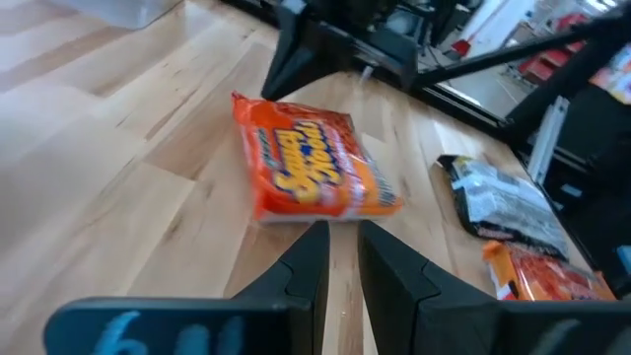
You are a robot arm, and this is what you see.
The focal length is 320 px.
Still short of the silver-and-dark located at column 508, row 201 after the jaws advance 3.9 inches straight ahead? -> yep
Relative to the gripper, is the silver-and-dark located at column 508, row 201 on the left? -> nope
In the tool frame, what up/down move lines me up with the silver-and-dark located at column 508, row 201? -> 3.2 inches down
